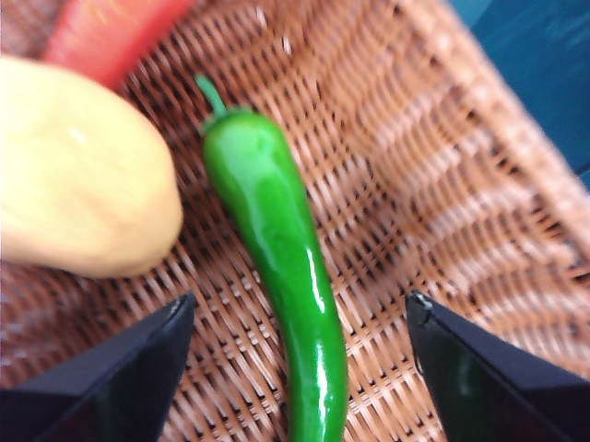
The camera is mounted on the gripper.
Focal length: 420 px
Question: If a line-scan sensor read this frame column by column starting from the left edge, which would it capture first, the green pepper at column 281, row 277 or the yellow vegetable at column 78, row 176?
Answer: the yellow vegetable

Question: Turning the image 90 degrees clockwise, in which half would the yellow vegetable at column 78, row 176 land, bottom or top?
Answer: top

